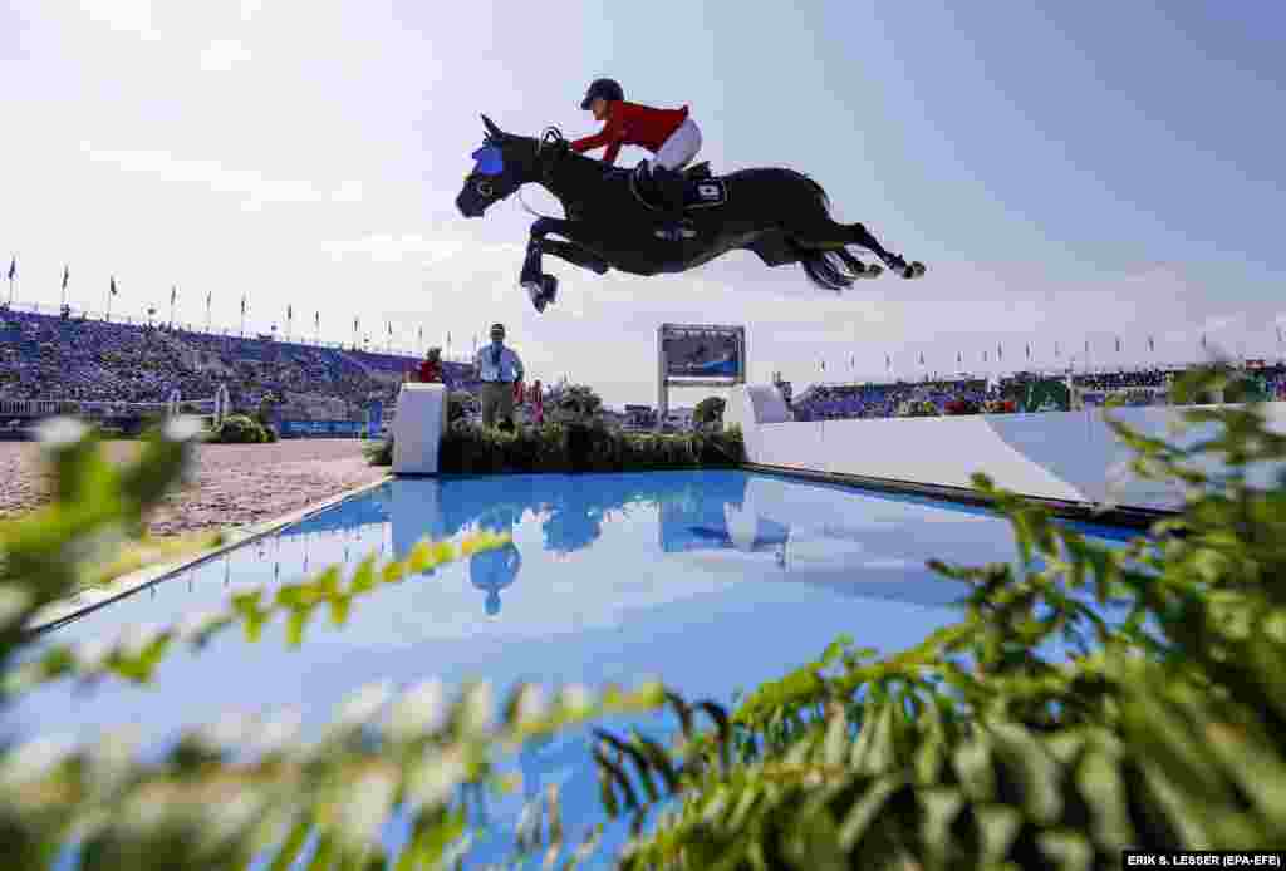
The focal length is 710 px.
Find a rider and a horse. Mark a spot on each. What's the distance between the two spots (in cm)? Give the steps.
Rider: pixel (649, 137), depth ≈ 471.3 cm
Horse: pixel (633, 219), depth ≈ 433.7 cm
Gap in the image plane ≈ 66.5 cm
Depth gap = 471.3 − 433.7 = 37.6 cm
Distance = √(gap in the image plane² + depth gap²) = √(66.5² + 37.6²) = 76.4 cm
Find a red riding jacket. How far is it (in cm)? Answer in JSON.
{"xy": [633, 128], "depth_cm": 470.7}
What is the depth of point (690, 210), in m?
4.43
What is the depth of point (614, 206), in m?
4.33
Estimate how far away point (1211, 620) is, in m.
1.05
